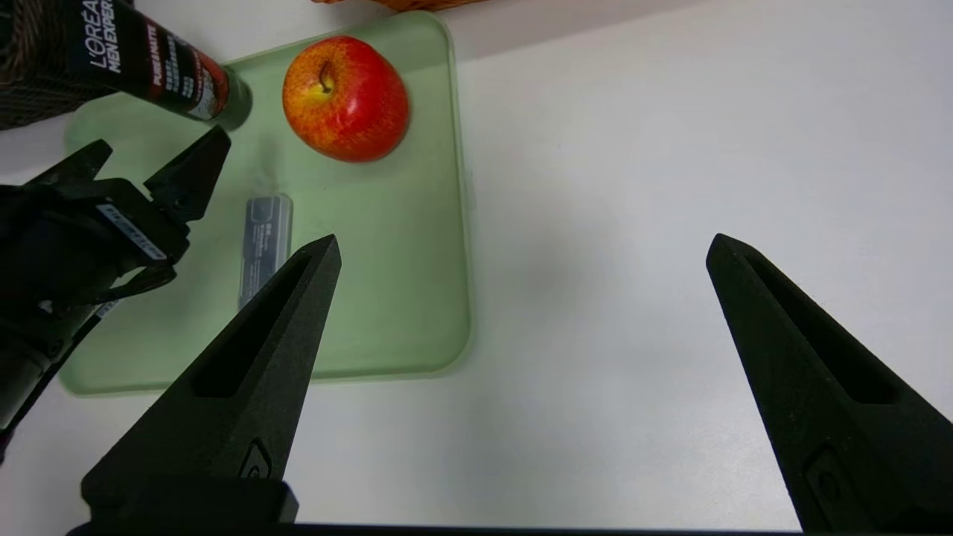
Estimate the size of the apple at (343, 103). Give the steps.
True span ≈ 7.4 cm
Endpoints: (305, 142), (386, 61)
Span in the image = √((386 - 305)² + (142 - 61)²) = 115 px
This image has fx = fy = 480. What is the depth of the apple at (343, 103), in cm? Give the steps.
Distance = focal length · true span / span in the image = 480 · 7.4 / 115 = 30.9 cm
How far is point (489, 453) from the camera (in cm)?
31.6
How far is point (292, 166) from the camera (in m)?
0.387
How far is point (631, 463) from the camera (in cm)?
29.2
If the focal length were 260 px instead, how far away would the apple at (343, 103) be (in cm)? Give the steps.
Distance = focal length · true span / span in the image = 260 · 7.4 / 115 = 16.7 cm
